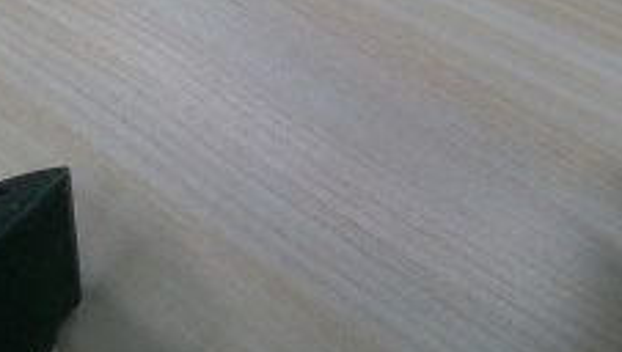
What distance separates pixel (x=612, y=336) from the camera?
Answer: 3.8 in
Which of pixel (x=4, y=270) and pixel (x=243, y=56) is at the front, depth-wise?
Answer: Pixel (x=4, y=270)
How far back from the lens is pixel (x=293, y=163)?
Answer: 4.3 in
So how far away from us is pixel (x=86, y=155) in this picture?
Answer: 4.3 in
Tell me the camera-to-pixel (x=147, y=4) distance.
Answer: 4.9 in
